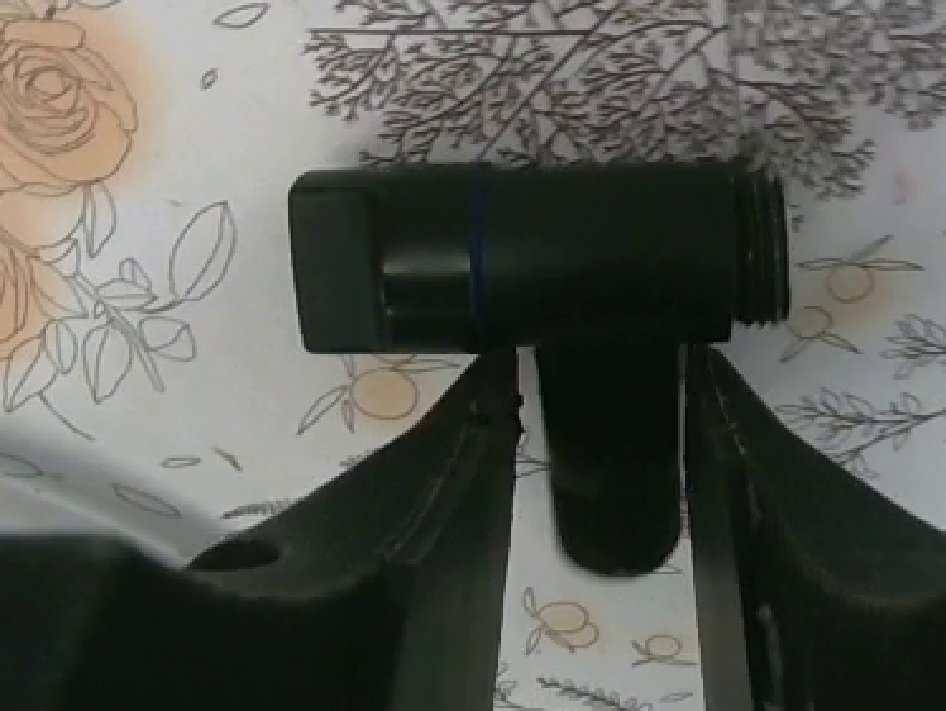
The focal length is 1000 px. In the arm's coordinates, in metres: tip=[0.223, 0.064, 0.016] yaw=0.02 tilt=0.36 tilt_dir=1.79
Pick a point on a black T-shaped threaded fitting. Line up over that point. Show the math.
Black T-shaped threaded fitting: at (537, 256)
Spot straight below the gripper: (603, 371)
Offset right in the image ≈ -0.007 m
Offset up in the image ≈ 0.027 m
Image right, in the arm's axes = (cos(yaw), sin(yaw)) = (cos(0.02), sin(0.02)) = (1.000, 0.020)
Image up, in the arm's axes = (-sin(yaw), cos(yaw)) = (-0.020, 1.000)
Move = offset right * image right + offset up * image up = -0.007 * (1.000, 0.020) + 0.027 * (-0.020, 1.000) = (-0.008, 0.027) m
Goal = tip + move = (0.223, 0.064) + (-0.008, 0.027) = (0.215, 0.091) m
Distance to move = sqrt((-0.008)^2 + 0.027^2) = 0.028 m
Lined up to begin with (within 0.02 m)? 0.028 >= 0.02, so no
